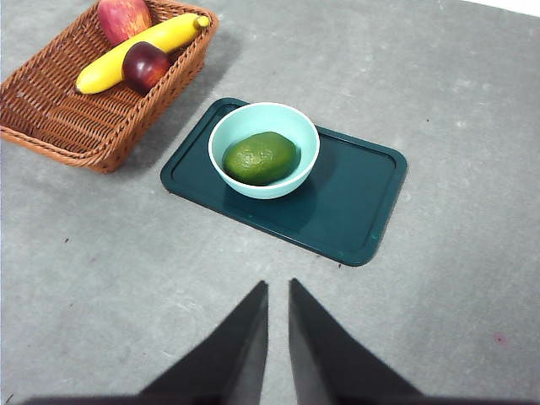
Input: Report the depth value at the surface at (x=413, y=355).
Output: It's 352 millimeters away.
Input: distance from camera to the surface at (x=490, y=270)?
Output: That's 392 millimeters.
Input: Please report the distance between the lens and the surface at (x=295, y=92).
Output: I'd estimate 542 millimeters.
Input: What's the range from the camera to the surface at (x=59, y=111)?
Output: About 524 millimeters from the camera.
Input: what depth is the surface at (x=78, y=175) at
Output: It's roughly 477 millimeters from the lens.
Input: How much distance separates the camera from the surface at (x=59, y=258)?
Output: That's 418 millimeters.
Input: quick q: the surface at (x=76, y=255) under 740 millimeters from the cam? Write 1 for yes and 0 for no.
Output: 1
